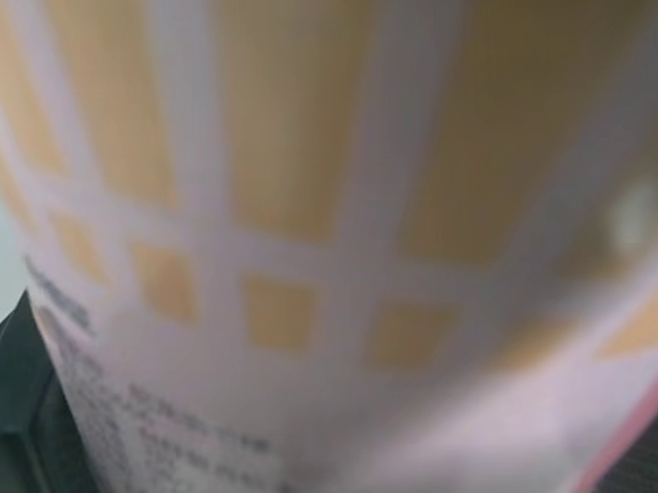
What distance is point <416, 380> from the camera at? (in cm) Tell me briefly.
That's 5.3 cm.
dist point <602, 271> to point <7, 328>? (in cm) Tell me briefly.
About 5.9 cm apart.
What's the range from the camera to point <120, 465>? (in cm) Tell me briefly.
6.1 cm.
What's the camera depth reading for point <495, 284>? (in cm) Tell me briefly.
About 4.8 cm.
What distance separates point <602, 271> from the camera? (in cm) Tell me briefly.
4.9 cm.
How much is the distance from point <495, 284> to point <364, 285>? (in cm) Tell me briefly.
~1.0 cm
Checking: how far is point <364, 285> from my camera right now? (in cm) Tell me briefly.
4.7 cm, roughly.
